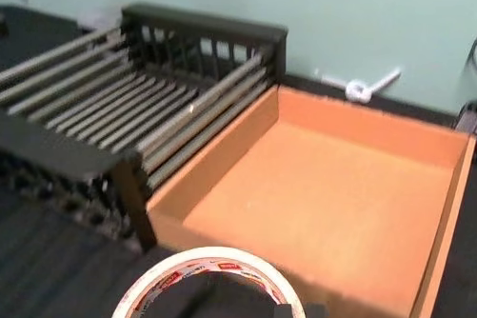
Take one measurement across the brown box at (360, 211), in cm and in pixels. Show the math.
Actual size ≈ 20.1 cm
Edges: (210, 143), (447, 251)
Size in the image = √((447 - 210)² + (251 - 143)²) = 260 px
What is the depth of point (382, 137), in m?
0.363
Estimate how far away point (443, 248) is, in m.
0.236
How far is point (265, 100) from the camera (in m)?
0.372
